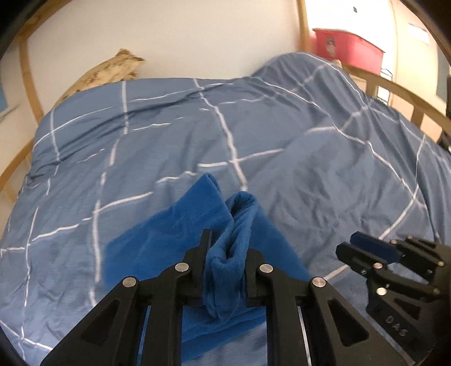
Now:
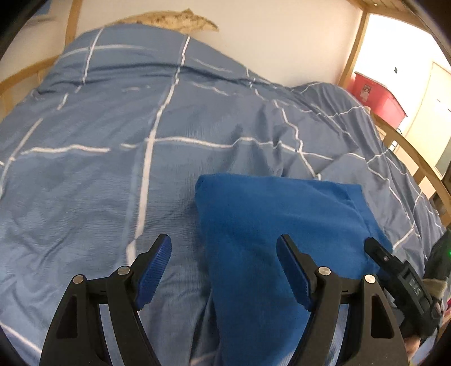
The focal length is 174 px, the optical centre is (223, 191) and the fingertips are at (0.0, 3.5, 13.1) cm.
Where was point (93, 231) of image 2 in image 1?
[77, 284]
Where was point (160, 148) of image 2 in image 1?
[101, 217]
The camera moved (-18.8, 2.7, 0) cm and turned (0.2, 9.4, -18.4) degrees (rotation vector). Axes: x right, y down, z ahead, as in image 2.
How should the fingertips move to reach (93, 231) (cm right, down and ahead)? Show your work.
In image 1: (77, 284)
Lens distortion: too large to triangulate
Depth by eye ≈ 13.8 cm
Right of the camera ≈ -13.5 cm
Down from the camera ≈ 4.2 cm
From the fingertips = (right, down, depth) - fingertips = (-13.5, 4.2, 13.8) - (0.0, 3.5, 13.1) = (-13.5, 0.7, 0.7) cm
Would the fingertips close on that exact spot? no
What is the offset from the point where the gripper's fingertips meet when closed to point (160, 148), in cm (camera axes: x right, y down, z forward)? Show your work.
In image 1: (101, 217)
Lens distortion: too large to triangulate
Depth by eye ≈ 23.0 cm
Right of the camera ≈ -9.0 cm
Down from the camera ≈ -6.1 cm
From the fingertips = (right, down, depth) - fingertips = (-9.0, -6.1, 23.0) - (0.0, 3.5, 13.1) = (-9.0, -9.6, 9.9) cm
Would the fingertips close on that exact spot? no
